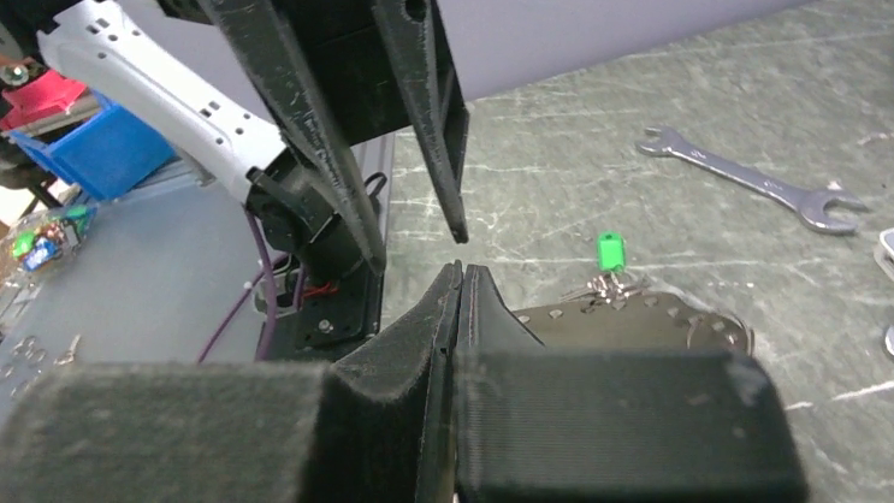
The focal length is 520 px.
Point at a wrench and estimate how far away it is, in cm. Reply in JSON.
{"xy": [810, 202], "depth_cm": 44.9}
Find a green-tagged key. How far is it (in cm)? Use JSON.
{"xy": [611, 243], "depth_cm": 48.1}
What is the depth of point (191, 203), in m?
0.746
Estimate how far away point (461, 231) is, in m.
0.183
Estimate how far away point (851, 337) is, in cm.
36.8
